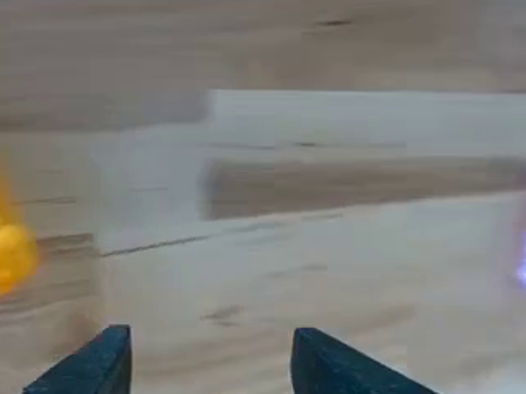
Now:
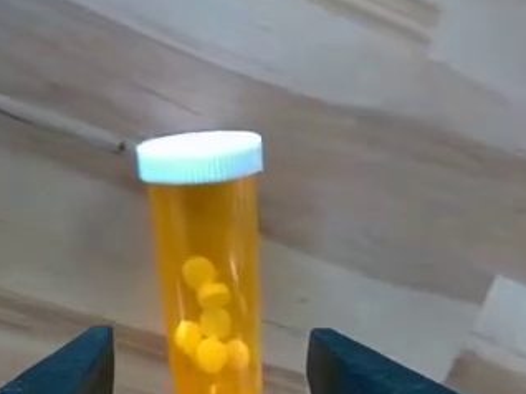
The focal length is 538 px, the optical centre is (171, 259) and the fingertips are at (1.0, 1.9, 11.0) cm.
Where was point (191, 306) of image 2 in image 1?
out of view
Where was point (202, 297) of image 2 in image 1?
out of view
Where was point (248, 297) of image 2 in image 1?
out of view
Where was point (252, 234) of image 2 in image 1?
out of view
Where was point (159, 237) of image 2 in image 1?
out of view
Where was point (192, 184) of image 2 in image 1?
out of view
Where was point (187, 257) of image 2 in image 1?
out of view
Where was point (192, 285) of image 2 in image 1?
out of view
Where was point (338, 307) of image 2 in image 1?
[84, 167]
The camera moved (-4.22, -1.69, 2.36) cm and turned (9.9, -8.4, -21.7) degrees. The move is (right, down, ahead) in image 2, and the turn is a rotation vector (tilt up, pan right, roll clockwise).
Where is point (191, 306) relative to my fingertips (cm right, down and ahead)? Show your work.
Same point in image 1: out of view, so can't triangulate
Estimated depth ≈ 12.1 cm
Right of the camera = (x − centre x) × depth ÷ focal length = (191 − 171) × 12.1 ÷ 538 = 0.4 cm
Down from the camera = (y − centre y) × depth ÷ focal length = (306 − 259) × 12.1 ÷ 538 = 1.1 cm
Offset = (right, down, depth) − fingertips = (0.4, 1.1, 12.1) − (1.0, 1.9, 11.0) = (-0.6, -0.8, 1.1) cm
Between the fingers? maybe
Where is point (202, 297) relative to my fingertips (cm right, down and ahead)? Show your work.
Same point in image 1: out of view, so can't triangulate
Estimated depth ≈ 11.9 cm
Right of the camera = (x − centre x) × depth ÷ focal length = (202 − 171) × 11.9 ÷ 538 = 0.7 cm
Down from the camera = (y − centre y) × depth ÷ focal length = (297 − 259) × 11.9 ÷ 538 = 0.8 cm
Offset = (right, down, depth) − fingertips = (0.7, 0.8, 11.9) − (1.0, 1.9, 11.0) = (-0.3, -1.1, 0.9) cm
Between the fingers? maybe
